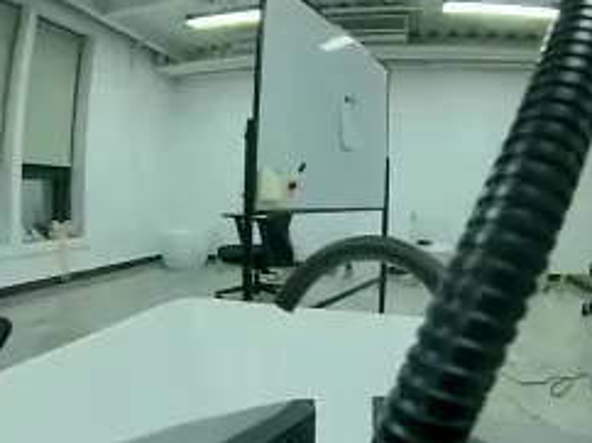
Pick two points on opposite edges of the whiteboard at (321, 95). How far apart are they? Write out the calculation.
Physical size ≈ 88.3 cm
Edge pixels: (321, 15), (321, 211)
Size in pixels = 211 - 15 = 196 px
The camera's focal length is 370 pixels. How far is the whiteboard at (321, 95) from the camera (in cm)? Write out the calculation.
Depth = focal length × physical size / size in pixels = 370 × 88.3 / 196 = 166.7 cm
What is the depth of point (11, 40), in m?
2.489
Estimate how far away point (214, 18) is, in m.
3.189
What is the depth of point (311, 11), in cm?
146.6
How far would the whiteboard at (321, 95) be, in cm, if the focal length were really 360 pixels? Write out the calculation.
Depth = focal length × physical size / size in pixels = 360 × 88.3 / 196 = 162.2 cm
